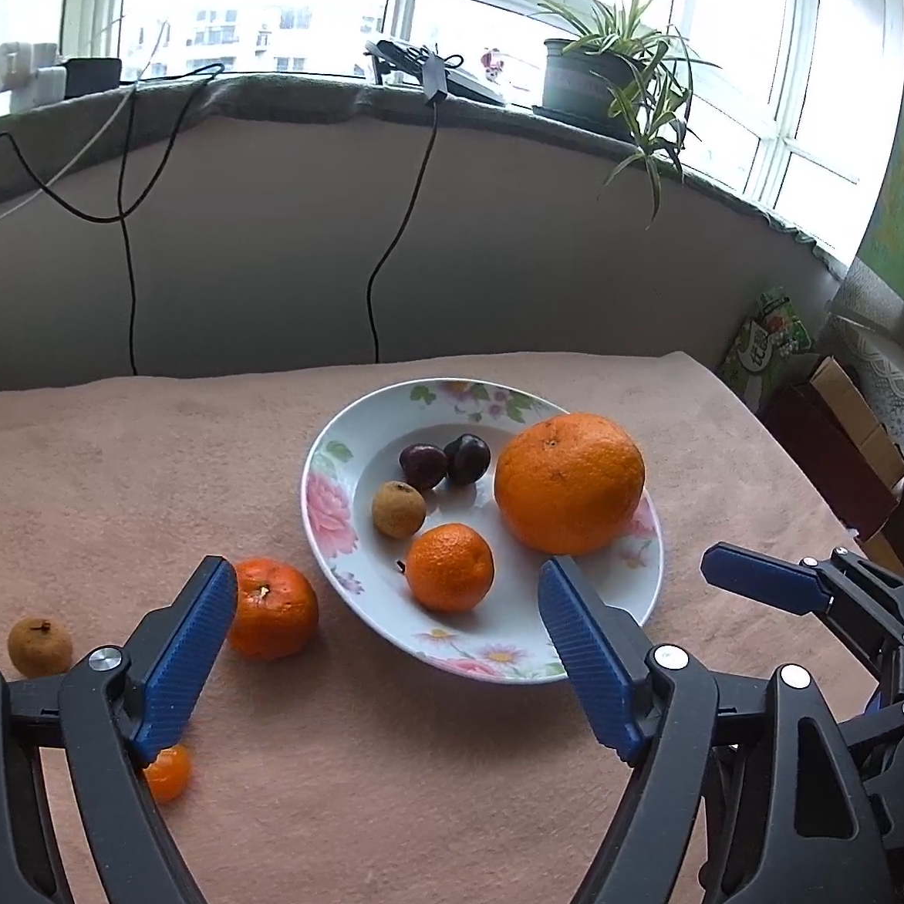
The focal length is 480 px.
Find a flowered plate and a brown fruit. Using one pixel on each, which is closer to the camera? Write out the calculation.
Flowered plate: pixel (502, 642), depth: about 17.6 cm
Brown fruit: pixel (399, 509), depth: about 21.6 cm
Compare the depths: 17.6 < 21.6
Answer: flowered plate
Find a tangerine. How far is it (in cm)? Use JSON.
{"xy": [571, 477], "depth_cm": 19.2}
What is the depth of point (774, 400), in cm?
64.5
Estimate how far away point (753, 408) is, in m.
0.669
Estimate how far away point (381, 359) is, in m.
0.500
